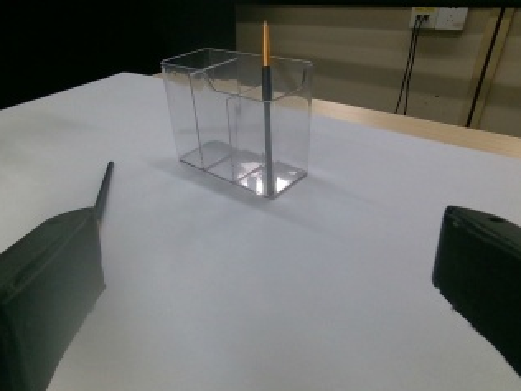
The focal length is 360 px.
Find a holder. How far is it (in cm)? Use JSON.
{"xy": [239, 121], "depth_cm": 28.0}
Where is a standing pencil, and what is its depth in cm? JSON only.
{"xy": [266, 106], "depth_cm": 25.4}
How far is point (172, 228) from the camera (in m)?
0.278
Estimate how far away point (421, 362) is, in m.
0.173
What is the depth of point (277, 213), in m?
0.284
